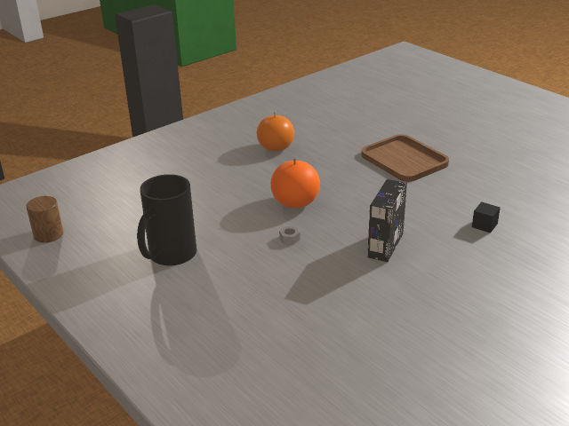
Is the mug at pixel (167, 220) nearer than 780 millimeters to the camera or not? Write 1 for yes and 0 for no.
0
I want to know how far the cylinder at pixel (44, 218) is from the nut at pixel (289, 235).
344 millimeters
From the camera's point of view, is the cylinder at pixel (44, 218) more than 2000 millimeters away? Write 1 for yes and 0 for no.
0
Determine the distance from the point at (156, 178) to the block at pixel (485, 216).
464 millimeters
From this vantage point, how far off is the nut at pixel (289, 235)?
1067 millimeters
